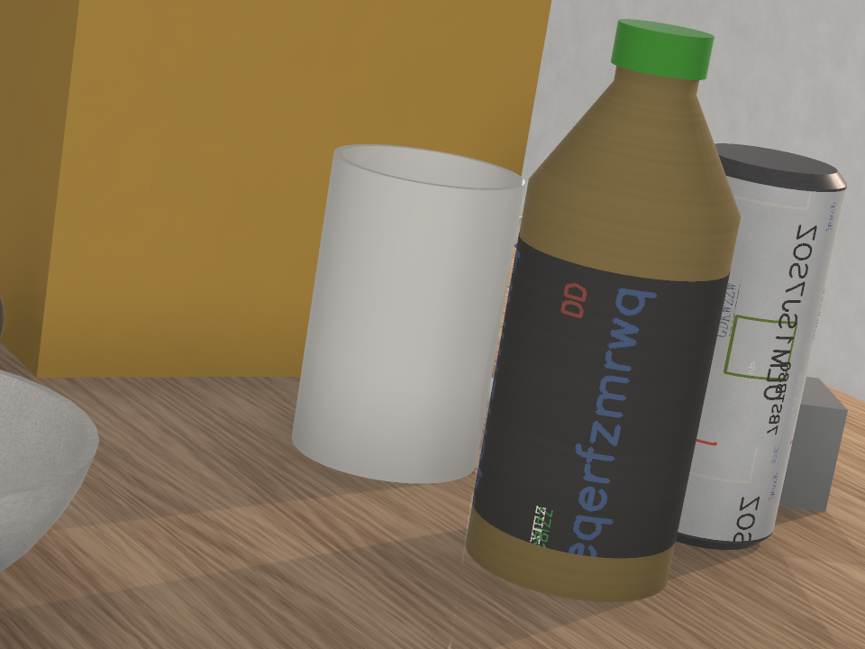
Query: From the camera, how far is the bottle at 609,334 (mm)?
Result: 616 mm from the camera.
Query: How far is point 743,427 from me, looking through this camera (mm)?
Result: Point 743,427 sits about 688 mm away.
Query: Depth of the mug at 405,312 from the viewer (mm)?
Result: 701 mm from the camera.
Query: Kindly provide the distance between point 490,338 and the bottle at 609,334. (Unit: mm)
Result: Around 113 mm.
